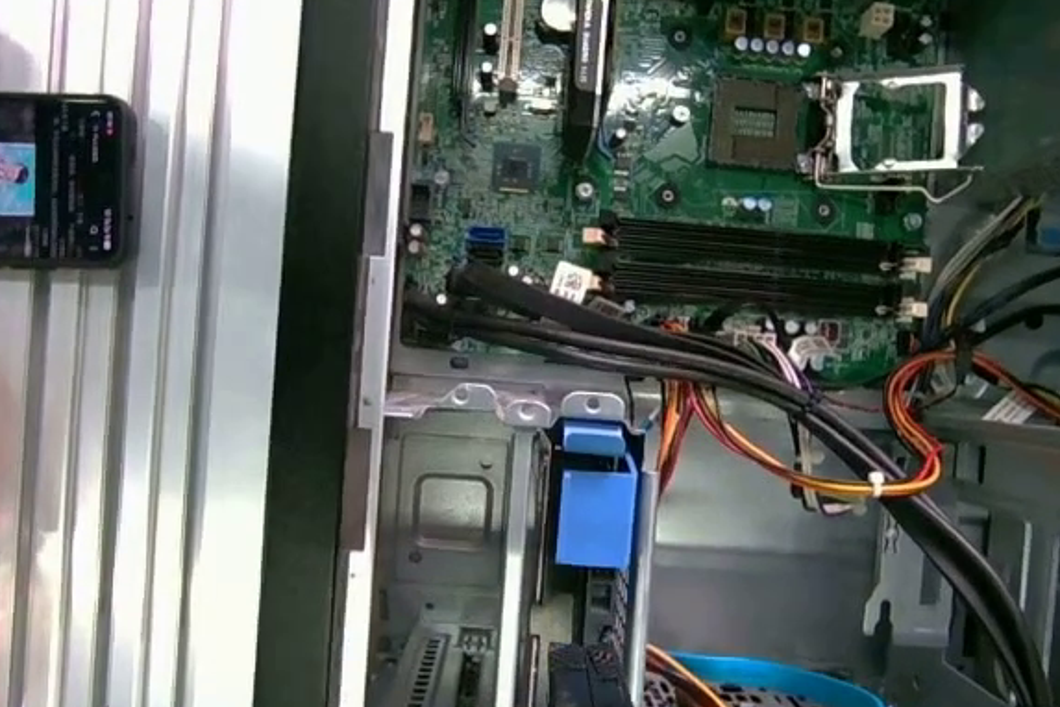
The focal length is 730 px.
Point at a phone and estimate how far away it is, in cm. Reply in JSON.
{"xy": [39, 178], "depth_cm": 33.4}
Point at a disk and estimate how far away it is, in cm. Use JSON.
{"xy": [598, 496], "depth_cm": 20.2}
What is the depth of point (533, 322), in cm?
27.3
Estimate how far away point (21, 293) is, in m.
0.348
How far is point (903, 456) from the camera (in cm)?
33.5
